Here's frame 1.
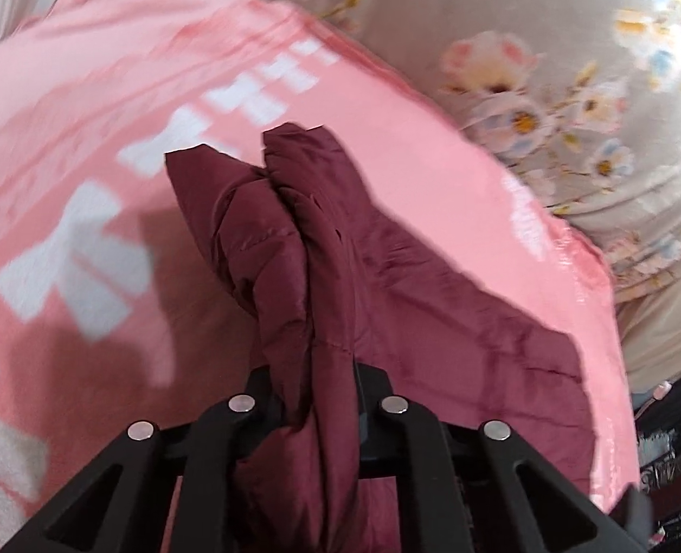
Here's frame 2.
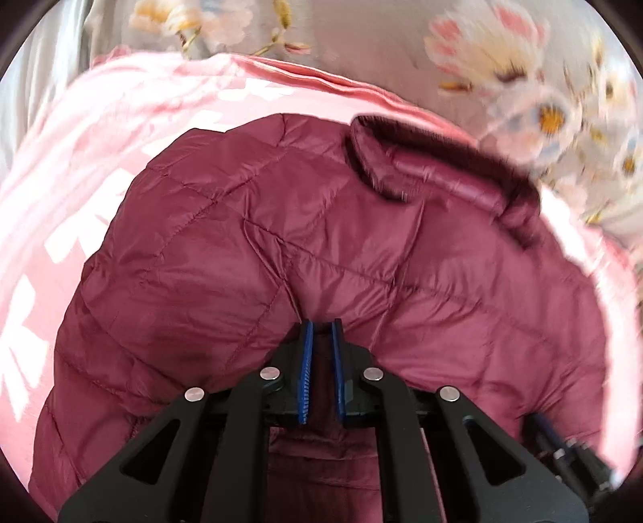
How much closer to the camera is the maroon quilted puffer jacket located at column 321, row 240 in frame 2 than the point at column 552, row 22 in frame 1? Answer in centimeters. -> 25.5 centimetres
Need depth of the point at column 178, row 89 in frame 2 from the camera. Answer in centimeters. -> 25.5 centimetres
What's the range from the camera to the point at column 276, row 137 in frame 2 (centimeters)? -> 21.1 centimetres
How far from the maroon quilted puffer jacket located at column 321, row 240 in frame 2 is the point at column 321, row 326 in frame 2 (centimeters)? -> 5.2 centimetres
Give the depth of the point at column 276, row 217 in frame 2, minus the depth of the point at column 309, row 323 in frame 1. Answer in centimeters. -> 4.8 centimetres
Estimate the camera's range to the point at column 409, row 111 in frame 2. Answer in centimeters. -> 33.2 centimetres
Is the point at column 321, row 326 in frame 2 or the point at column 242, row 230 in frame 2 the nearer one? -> the point at column 321, row 326 in frame 2
